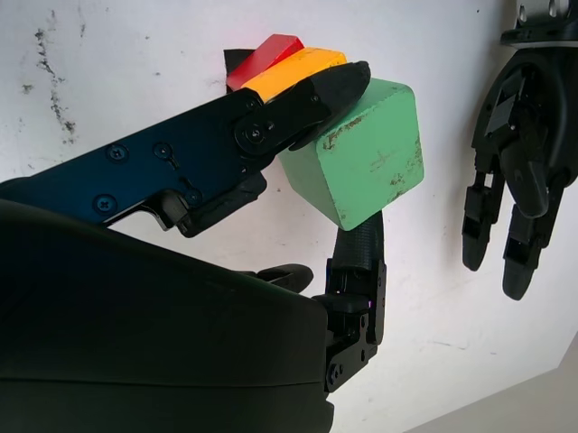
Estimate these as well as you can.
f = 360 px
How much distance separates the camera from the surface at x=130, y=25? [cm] ~21.4 centimeters
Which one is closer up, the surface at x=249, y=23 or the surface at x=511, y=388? The surface at x=249, y=23
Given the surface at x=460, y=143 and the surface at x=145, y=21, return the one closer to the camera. The surface at x=145, y=21
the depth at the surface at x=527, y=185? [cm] ~23.7 centimeters
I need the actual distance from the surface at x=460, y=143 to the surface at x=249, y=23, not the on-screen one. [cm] ~24.3 centimeters
